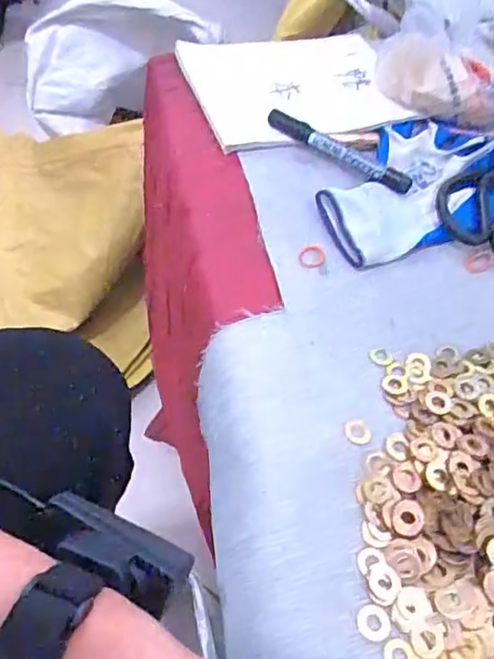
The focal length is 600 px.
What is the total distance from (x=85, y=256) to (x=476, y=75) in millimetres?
496

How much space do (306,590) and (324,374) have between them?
0.13 m

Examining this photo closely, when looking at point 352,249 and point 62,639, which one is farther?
point 352,249

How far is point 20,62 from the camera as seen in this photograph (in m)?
1.09

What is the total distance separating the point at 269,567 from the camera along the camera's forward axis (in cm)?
32.0

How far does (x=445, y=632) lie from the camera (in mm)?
303

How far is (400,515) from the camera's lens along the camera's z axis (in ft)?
1.08

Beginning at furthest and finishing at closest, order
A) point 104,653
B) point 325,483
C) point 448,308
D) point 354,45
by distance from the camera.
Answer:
point 354,45 > point 448,308 > point 325,483 > point 104,653

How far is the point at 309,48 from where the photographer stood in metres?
0.56

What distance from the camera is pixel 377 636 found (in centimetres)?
30.1

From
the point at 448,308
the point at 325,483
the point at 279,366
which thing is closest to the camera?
the point at 325,483

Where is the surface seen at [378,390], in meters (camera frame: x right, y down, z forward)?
(0.083, 0.039, 0.380)

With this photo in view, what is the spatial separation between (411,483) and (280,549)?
0.08 m

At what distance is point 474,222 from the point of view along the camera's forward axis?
46.9 centimetres

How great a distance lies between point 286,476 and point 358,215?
215mm

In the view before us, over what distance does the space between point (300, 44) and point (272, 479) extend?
420 millimetres

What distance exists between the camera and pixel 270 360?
0.39 m

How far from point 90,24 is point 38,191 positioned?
0.735 ft

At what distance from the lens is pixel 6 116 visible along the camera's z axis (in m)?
1.07

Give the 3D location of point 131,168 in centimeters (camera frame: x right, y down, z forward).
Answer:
(-14.6, -20.4, 76.0)

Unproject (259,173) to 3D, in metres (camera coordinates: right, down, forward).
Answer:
(0.010, -0.126, 0.482)

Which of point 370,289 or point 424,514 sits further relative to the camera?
point 370,289
